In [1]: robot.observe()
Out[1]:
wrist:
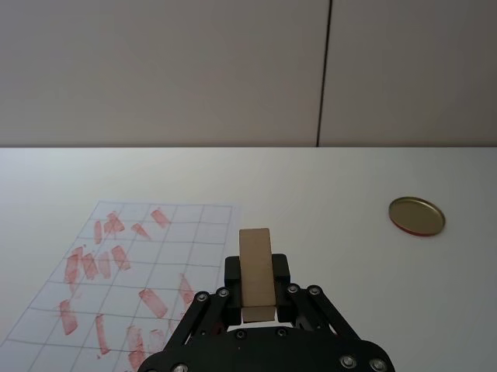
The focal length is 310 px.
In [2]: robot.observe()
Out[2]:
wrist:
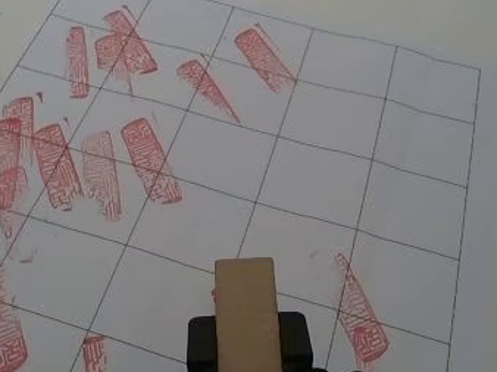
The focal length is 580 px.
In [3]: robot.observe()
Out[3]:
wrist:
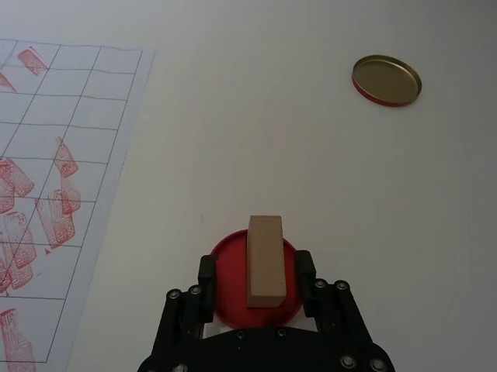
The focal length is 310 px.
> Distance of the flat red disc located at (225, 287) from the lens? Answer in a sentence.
The depth is 17.9 centimetres.
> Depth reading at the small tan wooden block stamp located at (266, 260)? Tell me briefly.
Estimated at 16.4 centimetres.
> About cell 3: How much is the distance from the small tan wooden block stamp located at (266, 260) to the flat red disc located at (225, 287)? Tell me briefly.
About 3.4 centimetres, straight-line.
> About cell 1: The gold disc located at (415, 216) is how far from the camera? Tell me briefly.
Roughly 39.3 centimetres.
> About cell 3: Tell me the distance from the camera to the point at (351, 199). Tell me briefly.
Depth: 23.0 centimetres.
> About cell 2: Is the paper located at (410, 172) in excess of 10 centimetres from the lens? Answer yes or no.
Yes.
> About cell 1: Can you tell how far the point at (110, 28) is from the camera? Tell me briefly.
Around 42.8 centimetres.
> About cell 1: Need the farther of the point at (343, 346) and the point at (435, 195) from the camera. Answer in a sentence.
The point at (435, 195) is farther.
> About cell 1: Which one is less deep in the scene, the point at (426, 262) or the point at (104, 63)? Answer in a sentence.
That would be the point at (426, 262).
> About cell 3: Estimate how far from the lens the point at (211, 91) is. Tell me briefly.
Depth: 27.4 centimetres.
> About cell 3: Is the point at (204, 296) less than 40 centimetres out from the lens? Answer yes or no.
Yes.
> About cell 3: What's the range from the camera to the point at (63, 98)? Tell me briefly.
Close to 25.9 centimetres.
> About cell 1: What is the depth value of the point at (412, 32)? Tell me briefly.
Somewhere near 40.9 centimetres.
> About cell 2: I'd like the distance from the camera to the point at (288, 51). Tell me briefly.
Around 23.2 centimetres.
